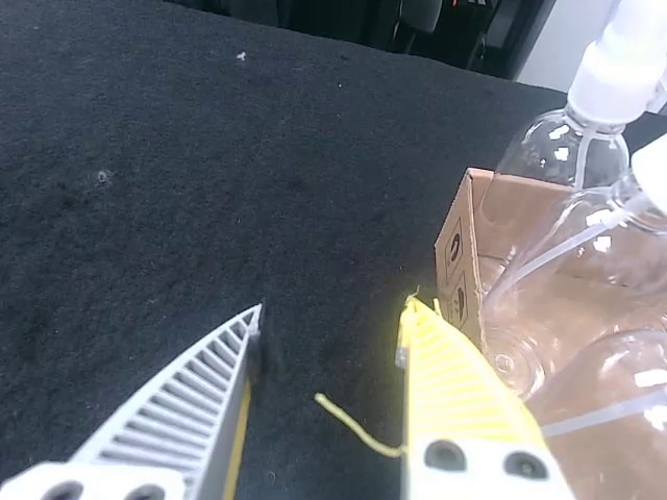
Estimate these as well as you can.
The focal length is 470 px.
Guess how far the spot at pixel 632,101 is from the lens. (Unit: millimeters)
136
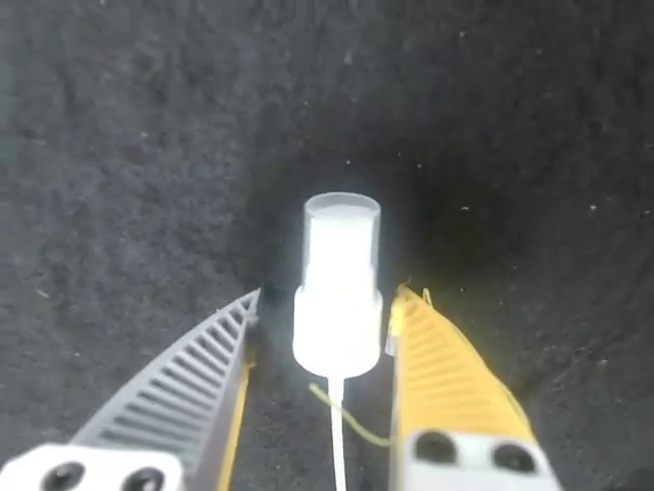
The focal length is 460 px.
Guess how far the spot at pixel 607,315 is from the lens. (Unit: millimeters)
135
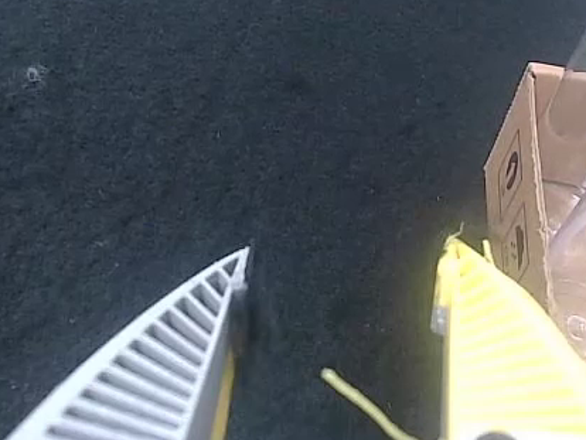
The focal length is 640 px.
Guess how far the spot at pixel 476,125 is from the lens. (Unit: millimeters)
273
